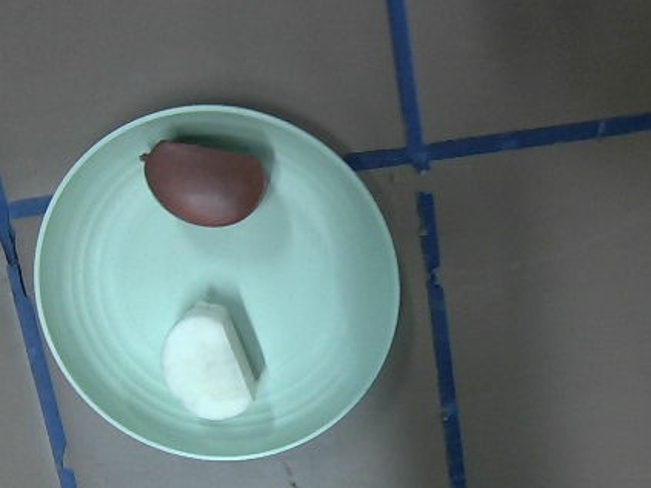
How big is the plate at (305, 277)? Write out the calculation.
Actual size ≈ 19.7 cm
Opposite edges: (36, 282), (397, 282)
Size in the image = 397 − 36 = 361 px
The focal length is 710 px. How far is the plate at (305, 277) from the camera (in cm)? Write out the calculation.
Depth = focal length × actual size / size in the image = 710 × 19.7 / 361 = 38.7 cm
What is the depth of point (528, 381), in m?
0.439
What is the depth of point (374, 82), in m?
0.396
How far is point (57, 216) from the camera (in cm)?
38.2
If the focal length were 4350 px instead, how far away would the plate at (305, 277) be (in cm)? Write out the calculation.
Depth = focal length × actual size / size in the image = 4350 × 19.7 / 361 = 237.4 cm
